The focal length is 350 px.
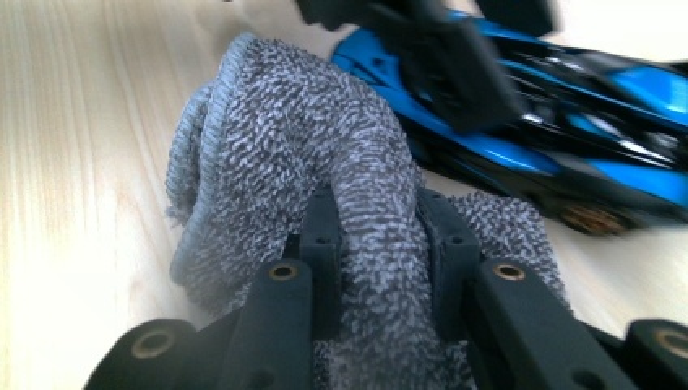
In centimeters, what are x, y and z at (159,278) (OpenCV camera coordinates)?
(-7.0, 3.2, 13.4)

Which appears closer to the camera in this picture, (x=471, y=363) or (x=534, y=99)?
(x=471, y=363)

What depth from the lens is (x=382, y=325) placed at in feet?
0.198

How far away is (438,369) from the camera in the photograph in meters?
0.062

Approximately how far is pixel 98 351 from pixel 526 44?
19.7cm

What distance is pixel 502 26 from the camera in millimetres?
147

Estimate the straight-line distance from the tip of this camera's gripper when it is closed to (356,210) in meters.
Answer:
0.041

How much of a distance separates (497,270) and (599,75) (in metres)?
0.106

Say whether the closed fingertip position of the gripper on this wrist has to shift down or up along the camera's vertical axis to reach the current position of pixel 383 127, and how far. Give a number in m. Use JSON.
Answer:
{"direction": "up", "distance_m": 0.023}

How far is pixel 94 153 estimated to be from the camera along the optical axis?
159 mm

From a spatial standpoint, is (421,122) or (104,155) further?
(104,155)

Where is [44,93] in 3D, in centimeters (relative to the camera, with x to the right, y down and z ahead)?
(-14.9, -5.0, 17.4)

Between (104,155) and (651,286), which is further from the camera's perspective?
(104,155)

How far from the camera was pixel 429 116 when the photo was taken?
0.131m

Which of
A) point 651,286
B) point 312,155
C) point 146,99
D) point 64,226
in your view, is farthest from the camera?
point 146,99

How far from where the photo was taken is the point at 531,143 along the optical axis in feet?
0.400

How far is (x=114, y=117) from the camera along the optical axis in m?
0.166

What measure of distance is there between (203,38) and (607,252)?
0.207m

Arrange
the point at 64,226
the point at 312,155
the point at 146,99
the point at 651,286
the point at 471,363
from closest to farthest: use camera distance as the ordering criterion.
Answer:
the point at 471,363 < the point at 312,155 < the point at 651,286 < the point at 64,226 < the point at 146,99

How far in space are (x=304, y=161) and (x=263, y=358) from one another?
0.159ft

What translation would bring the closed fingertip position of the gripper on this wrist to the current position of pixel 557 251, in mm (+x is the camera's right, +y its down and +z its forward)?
(71, 15, 19)

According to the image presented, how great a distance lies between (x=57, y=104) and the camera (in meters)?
0.171

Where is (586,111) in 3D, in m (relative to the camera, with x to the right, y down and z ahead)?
(0.084, -0.029, 0.122)

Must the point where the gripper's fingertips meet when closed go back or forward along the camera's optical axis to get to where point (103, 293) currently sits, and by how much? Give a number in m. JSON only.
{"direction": "forward", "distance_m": 0.021}

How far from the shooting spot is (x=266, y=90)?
8.3 cm

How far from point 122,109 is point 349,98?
136mm
